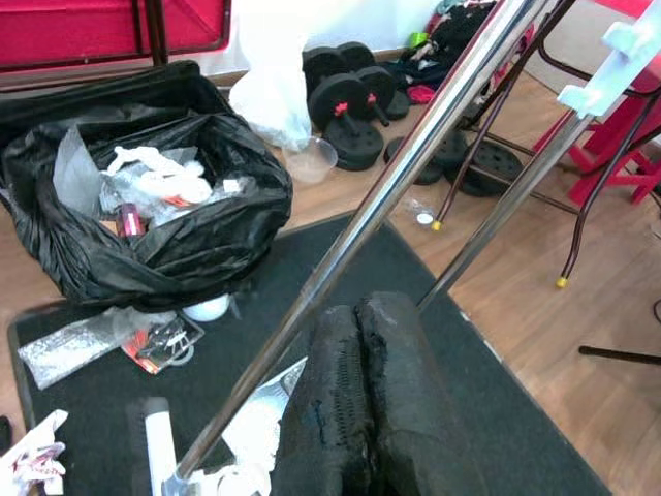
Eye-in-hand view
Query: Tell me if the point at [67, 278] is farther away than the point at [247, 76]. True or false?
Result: false
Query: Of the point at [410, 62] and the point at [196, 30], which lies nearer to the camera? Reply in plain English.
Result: I'd say the point at [196, 30].
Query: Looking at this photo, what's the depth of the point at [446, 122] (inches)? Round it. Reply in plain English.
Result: 7 inches, roughly.
